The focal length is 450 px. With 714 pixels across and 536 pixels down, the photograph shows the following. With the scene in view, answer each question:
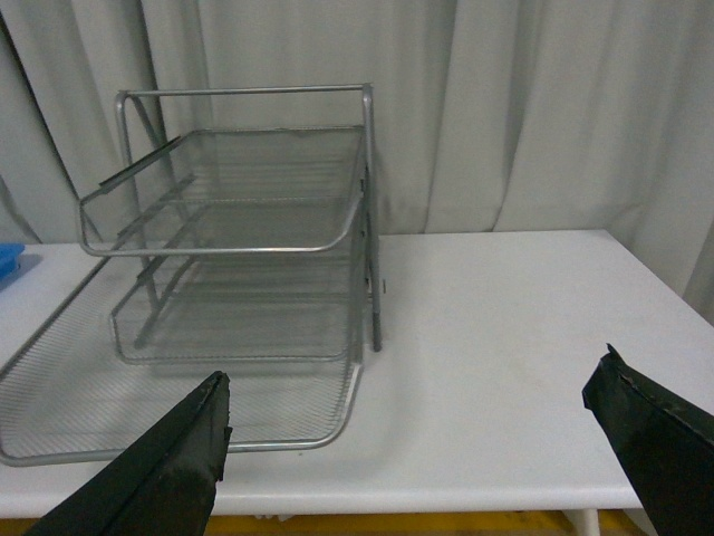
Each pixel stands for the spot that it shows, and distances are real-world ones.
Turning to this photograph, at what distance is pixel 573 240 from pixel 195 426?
0.761 metres

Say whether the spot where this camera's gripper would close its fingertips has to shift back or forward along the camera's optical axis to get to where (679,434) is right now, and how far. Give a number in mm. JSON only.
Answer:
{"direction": "back", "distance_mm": 26}

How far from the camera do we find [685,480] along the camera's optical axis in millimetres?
75

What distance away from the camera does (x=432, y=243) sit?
2.404 ft

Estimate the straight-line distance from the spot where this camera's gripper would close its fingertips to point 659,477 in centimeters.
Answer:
5.3

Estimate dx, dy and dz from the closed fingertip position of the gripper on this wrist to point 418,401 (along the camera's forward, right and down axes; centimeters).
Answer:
(34.4, 5.4, 10.6)

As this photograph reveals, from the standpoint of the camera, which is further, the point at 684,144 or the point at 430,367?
the point at 684,144

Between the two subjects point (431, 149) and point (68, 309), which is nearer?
point (68, 309)

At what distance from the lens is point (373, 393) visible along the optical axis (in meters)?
0.454

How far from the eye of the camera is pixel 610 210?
71.5 cm

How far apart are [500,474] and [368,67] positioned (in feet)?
1.694

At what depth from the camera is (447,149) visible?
0.660 meters

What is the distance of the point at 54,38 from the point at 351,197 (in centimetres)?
49.2

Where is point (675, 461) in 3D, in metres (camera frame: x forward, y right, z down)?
(0.076, 0.055, 0.033)

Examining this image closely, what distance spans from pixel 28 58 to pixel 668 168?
0.898 m

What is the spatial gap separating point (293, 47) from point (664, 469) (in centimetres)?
62.8

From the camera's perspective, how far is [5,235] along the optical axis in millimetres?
741

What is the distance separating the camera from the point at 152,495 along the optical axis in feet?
0.228

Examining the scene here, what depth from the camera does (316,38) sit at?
58.4cm

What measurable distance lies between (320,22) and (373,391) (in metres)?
0.466

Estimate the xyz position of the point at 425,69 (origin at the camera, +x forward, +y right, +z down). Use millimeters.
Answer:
(605, 93, -278)

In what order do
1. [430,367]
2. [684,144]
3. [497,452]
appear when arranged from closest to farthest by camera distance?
[497,452] < [430,367] < [684,144]

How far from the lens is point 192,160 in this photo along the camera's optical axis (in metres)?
0.652

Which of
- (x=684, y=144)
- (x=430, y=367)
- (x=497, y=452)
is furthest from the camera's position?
(x=684, y=144)

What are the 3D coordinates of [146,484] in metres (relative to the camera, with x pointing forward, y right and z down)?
(0.068, -0.033, 0.032)

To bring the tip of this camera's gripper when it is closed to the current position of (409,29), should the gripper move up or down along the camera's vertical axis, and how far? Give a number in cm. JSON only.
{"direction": "up", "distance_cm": 34.1}

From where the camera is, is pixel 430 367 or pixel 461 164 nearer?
pixel 430 367
